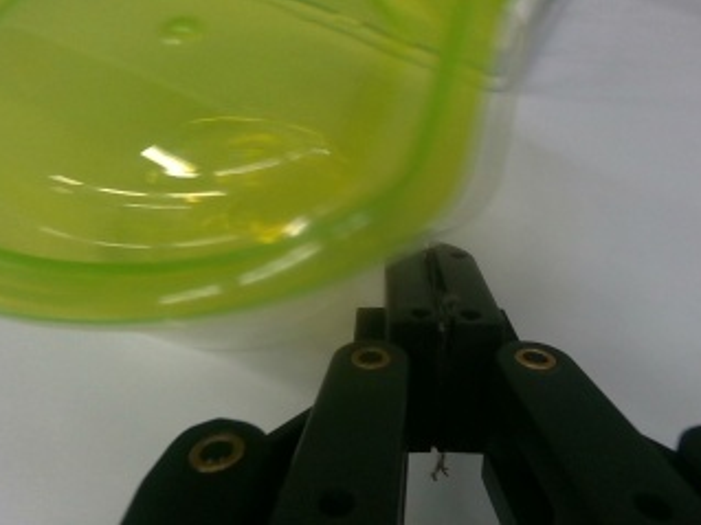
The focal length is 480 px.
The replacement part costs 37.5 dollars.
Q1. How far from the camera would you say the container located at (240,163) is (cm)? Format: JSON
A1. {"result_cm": 14}

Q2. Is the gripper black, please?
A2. Yes, it is black.

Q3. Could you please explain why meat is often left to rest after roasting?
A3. Resting helps the meat keep more of its juices when it is sliced.

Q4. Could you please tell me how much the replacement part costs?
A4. The replacement part costs 37.5 dollars.

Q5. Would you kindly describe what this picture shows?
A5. A black robotic gripper with closed jaws is next to a container with a translucent yellow-green lid on a plain white surface.

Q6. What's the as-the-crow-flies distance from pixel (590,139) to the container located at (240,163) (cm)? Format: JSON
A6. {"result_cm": 11}

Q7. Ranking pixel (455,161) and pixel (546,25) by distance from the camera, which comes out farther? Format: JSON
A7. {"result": "pixel (546,25)"}

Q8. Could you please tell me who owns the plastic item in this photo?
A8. Sorry, the photo can't show that.

